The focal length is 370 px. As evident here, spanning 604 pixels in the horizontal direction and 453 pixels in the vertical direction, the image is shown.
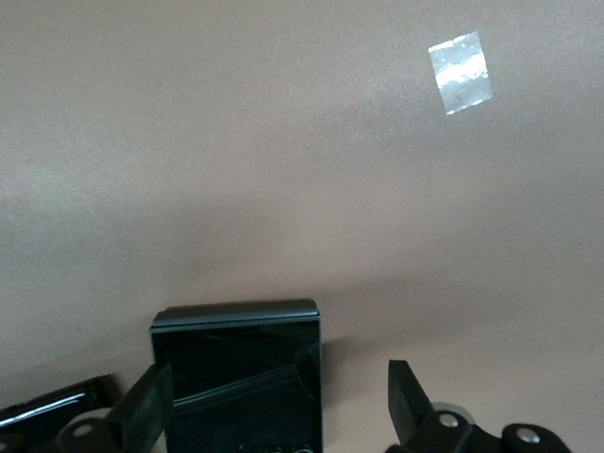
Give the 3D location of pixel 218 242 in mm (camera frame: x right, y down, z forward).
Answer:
(-38, 5, 161)

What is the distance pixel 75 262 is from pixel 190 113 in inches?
3.16

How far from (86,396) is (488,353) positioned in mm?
193

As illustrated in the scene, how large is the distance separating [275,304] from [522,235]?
12.5 centimetres

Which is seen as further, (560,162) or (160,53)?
(560,162)

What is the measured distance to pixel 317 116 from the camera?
157 mm

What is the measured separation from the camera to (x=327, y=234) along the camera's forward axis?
167 mm

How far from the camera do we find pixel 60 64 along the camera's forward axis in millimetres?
141

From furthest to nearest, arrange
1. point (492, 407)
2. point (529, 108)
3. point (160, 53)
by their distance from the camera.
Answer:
point (492, 407), point (529, 108), point (160, 53)

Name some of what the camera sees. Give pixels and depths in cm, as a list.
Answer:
- squarish black phone [238, 373]: 16.0 cm

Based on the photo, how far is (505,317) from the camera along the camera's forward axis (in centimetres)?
18.4

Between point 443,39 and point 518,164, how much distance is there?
2.67 inches

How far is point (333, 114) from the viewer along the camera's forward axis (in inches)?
6.21

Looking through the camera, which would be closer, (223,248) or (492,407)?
(223,248)

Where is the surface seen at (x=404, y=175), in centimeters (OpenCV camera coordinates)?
(4.5, -2.5, 16.6)

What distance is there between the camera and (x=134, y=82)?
0.478ft

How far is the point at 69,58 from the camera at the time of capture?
0.141 meters

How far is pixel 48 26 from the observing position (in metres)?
0.138
